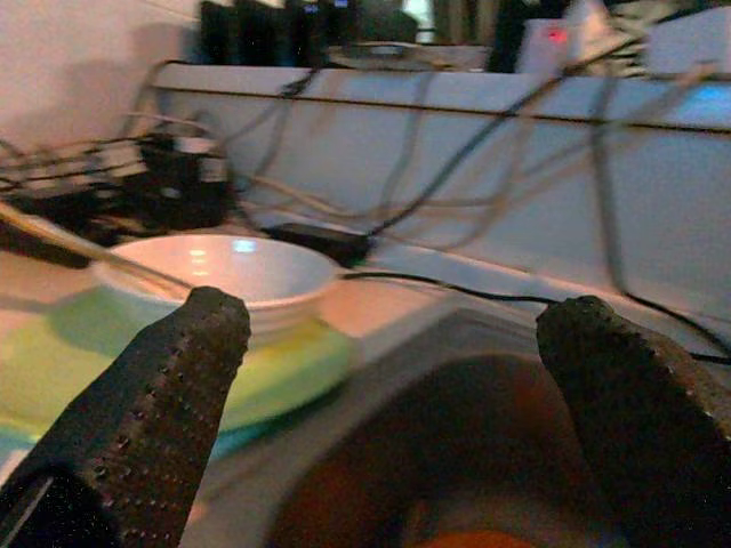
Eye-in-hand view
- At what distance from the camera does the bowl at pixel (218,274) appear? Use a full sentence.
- The depth of the bowl at pixel (218,274) is 14.0 in.
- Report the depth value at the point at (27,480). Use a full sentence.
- The depth of the point at (27,480) is 2.0 in.
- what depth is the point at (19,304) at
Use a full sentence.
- Measured from the camera, the point at (19,304) is 15.0 in away.
